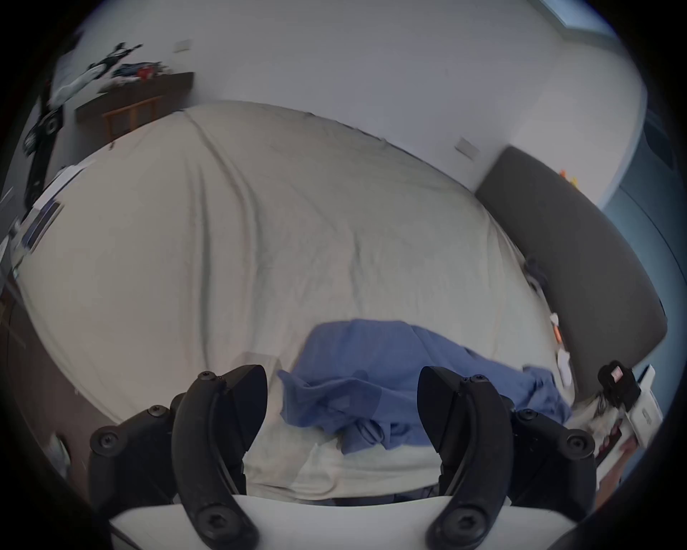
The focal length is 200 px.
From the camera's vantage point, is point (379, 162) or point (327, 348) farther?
point (379, 162)

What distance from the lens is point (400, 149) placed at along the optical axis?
1.136m

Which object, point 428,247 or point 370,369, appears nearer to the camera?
point 370,369

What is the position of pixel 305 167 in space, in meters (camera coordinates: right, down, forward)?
(-0.101, -0.284, 0.479)

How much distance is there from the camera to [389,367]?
8.91 inches

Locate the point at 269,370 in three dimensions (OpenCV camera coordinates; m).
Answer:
(-0.074, 0.094, 0.182)

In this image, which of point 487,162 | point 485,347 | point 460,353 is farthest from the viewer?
point 487,162

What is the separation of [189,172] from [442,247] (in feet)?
2.018

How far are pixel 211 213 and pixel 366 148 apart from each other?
78.9 centimetres

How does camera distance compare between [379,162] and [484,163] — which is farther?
[484,163]

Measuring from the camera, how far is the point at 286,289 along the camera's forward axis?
248 mm

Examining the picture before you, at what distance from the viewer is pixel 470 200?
1012 mm

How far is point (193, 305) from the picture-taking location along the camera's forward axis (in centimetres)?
18.8

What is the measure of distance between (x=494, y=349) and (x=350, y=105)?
139.3 cm

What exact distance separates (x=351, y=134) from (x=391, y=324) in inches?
41.62

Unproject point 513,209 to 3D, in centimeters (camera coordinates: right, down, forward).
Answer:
(101.4, -39.6, 89.7)

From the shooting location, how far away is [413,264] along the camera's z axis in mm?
378

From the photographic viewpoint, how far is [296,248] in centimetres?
29.6

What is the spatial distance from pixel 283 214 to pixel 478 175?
61.47 inches

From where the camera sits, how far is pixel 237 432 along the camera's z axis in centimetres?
6.1

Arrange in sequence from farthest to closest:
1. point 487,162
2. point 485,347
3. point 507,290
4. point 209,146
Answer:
1. point 487,162
2. point 507,290
3. point 209,146
4. point 485,347

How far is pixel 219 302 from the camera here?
0.668ft

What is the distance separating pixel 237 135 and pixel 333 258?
0.579 meters
